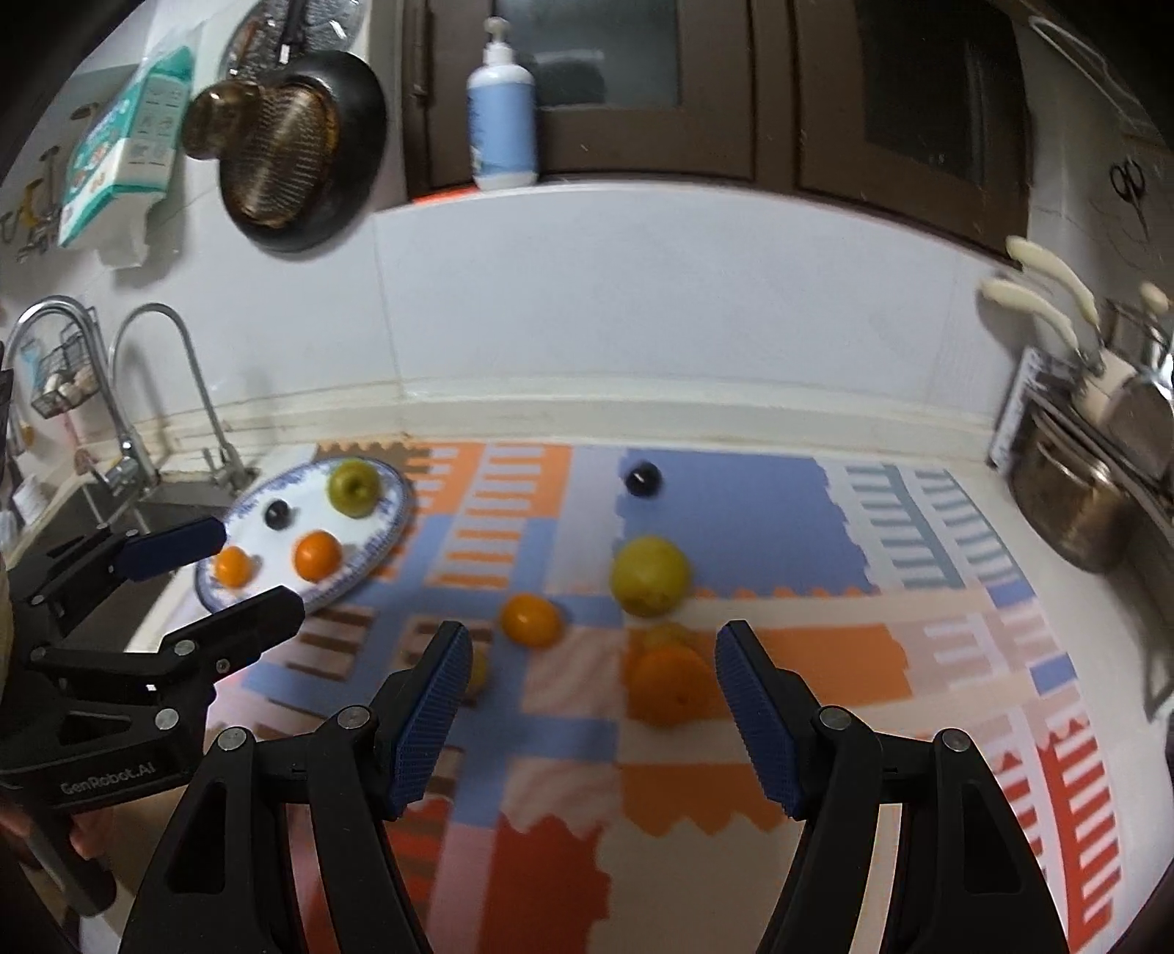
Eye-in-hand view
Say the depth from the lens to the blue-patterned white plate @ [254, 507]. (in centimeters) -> It's 36.2cm away.
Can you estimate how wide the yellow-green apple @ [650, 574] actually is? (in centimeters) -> It measures about 4.9cm.
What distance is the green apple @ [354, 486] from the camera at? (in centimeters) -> Depth: 33.9cm.
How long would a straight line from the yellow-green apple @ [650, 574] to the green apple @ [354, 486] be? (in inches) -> Close to 9.9in.
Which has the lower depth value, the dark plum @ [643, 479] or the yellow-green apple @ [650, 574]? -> Should be the yellow-green apple.
